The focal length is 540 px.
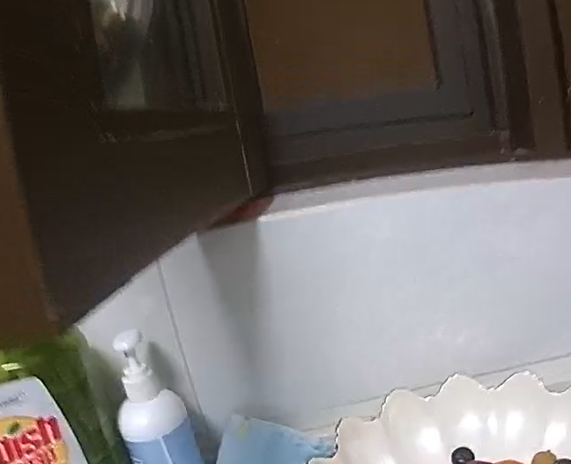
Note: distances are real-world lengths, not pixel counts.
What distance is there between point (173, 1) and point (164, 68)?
5.4cm

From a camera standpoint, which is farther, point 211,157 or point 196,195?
point 211,157

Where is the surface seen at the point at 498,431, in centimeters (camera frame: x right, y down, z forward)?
(19.3, 17.6, 43.9)

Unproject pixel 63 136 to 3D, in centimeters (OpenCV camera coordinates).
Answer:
(-8.1, -3.9, 18.7)

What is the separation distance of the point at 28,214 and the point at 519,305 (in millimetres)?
448

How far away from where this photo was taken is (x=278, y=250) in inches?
18.10

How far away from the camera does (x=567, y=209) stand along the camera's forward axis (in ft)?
1.53

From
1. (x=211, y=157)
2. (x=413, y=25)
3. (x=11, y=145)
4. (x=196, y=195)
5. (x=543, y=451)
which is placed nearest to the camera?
(x=11, y=145)

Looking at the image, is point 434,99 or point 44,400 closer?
point 44,400

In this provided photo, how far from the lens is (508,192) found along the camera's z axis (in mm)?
460

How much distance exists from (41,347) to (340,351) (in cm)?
25.9

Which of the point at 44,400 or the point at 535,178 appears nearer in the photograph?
the point at 44,400

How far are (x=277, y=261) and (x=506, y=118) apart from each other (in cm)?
32.0

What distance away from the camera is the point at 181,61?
39.2cm

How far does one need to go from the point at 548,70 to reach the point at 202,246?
391 millimetres

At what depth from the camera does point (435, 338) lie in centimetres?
48.3

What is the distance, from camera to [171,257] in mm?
456

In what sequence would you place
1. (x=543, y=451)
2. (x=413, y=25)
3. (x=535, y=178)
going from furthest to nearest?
1. (x=413, y=25)
2. (x=535, y=178)
3. (x=543, y=451)

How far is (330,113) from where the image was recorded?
0.60m

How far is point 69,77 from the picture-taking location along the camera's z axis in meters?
0.19

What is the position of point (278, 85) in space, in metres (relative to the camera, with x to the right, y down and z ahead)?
(-0.010, -0.165, 0.592)

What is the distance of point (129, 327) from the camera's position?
463 mm

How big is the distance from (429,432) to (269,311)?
7.18 inches
